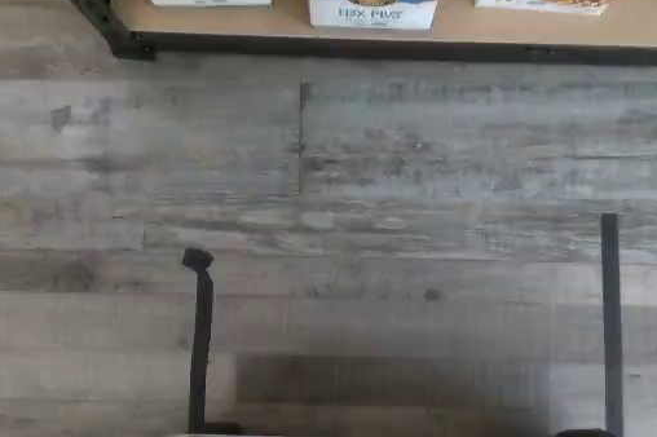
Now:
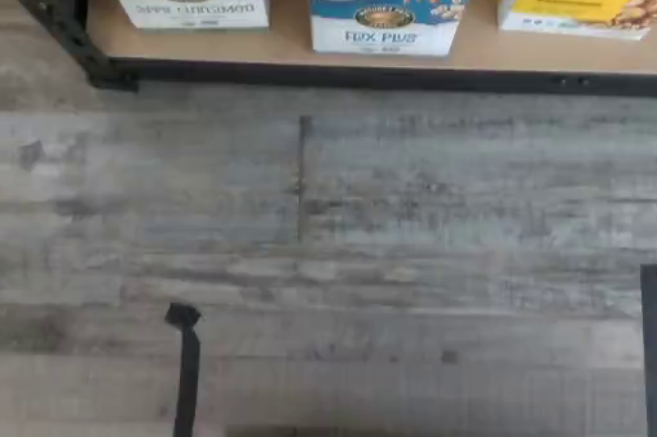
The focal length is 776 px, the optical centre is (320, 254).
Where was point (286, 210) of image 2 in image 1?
[288, 166]
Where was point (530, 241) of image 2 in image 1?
[504, 193]
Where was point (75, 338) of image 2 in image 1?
[104, 279]
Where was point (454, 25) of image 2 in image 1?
[433, 3]
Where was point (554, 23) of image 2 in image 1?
[522, 1]
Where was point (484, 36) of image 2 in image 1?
[462, 13]
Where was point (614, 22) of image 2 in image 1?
[575, 0]
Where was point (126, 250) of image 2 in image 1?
[147, 202]
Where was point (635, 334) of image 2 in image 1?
[595, 274]
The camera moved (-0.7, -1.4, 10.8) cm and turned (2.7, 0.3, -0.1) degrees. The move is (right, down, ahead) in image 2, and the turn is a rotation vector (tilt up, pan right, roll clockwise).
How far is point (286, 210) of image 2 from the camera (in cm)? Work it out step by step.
Same point in image 1: (288, 166)
Lens distortion: small
With the camera's turn undone = (288, 166) rotated by (-2.7, -0.3, 0.1) degrees = (284, 203)
Parallax in y = 203 − 210 = -7 px, too small to triangulate
Depth by eye ≈ 79.6 cm
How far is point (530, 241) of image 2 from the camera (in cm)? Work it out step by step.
Same point in image 1: (504, 193)
Lens distortion: small
With the camera's turn undone = (504, 193) rotated by (-2.7, -0.3, 0.1) degrees = (499, 230)
Parallax in x = 499 − 530 = -31 px
Pixels from centre = 499 − 320 = 179 px
Depth = (focal length × move right − pixels from centre × move ahead) ÷ parallax = (776 × (-0.7) − 179 × 10.8) ÷ (-31) = (-543.2 − 1933.2) ÷ (-31) = -2476.4 ÷ (-31) = 79.9 cm
